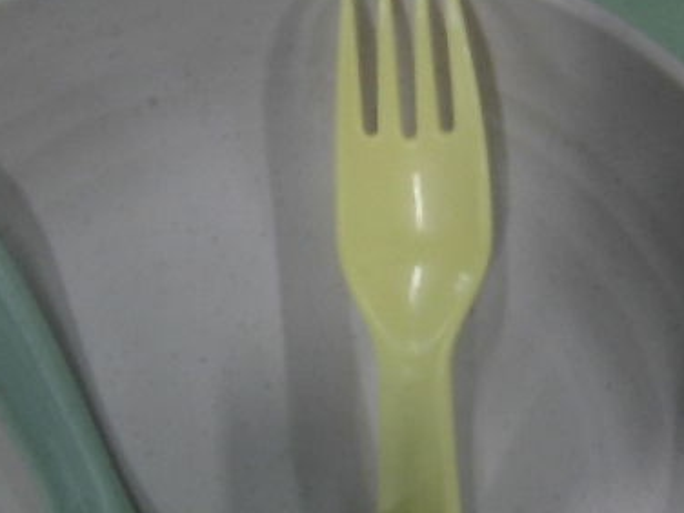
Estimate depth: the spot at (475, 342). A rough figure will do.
Roughly 6 in.
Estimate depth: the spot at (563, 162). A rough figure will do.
Roughly 6 in.
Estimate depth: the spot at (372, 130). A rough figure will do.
Roughly 6 in.
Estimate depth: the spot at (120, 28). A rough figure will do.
Roughly 5 in.
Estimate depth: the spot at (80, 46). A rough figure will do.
Roughly 5 in.
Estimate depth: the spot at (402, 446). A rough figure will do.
Roughly 6 in.
